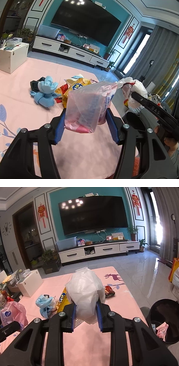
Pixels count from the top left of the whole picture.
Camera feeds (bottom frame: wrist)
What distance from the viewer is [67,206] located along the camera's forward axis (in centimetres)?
146.3

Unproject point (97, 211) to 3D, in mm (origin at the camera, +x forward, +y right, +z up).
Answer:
(1593, 192, 1545)

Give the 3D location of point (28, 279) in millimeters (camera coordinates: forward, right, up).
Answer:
(453, -397, -19)

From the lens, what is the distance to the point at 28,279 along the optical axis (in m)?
0.455

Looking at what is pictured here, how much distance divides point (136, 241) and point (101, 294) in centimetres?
227.0

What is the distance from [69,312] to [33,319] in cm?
37.3

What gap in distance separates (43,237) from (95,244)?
4.528ft

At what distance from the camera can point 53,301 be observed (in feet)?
1.105

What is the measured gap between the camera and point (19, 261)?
6.934ft

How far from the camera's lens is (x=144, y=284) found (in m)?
0.955

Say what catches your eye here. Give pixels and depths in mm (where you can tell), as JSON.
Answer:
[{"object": "black trash bin", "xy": [171, 319]}, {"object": "TV cabinet", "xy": [98, 251], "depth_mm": 1872}, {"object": "bunched white plastic bag", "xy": [86, 291], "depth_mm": 92}, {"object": "dark wrapper", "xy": [109, 291], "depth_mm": 366}]

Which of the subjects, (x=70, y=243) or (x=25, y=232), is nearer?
(x=70, y=243)

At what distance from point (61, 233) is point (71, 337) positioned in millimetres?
2170

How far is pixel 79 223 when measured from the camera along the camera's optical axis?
172.3cm

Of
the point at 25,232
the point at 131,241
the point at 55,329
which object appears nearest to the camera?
the point at 55,329

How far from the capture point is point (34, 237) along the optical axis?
2.387 metres

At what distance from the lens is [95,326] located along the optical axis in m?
0.256

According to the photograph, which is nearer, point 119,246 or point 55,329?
point 55,329
